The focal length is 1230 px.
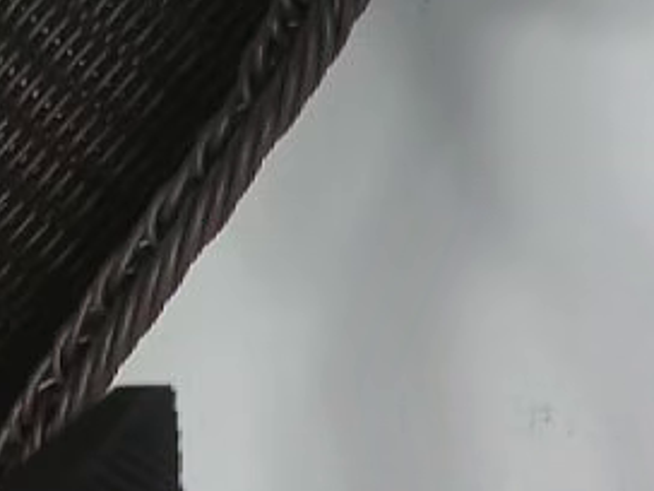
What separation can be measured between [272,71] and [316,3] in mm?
19

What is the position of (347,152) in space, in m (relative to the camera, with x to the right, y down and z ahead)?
(0.005, -0.025, 0.336)

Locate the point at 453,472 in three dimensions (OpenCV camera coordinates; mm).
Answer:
(34, 61, 338)

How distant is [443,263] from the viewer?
0.327 m

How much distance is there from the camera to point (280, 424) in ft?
1.180

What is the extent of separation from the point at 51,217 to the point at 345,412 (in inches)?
3.97

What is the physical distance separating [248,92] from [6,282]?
13.2cm

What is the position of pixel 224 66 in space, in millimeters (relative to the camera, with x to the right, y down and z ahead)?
(-27, -48, 332)

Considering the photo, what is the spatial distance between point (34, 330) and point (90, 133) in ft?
0.202

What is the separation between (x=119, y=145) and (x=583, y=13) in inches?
5.33

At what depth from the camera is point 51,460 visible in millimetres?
105

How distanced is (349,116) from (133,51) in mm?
63

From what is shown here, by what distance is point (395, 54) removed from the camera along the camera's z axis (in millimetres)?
325

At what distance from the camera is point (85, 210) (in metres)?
0.361

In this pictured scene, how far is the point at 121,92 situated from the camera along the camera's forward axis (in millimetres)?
349

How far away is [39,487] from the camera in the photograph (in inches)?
3.96

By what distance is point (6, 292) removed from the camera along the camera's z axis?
14.98 inches

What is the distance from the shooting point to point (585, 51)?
11.94 inches
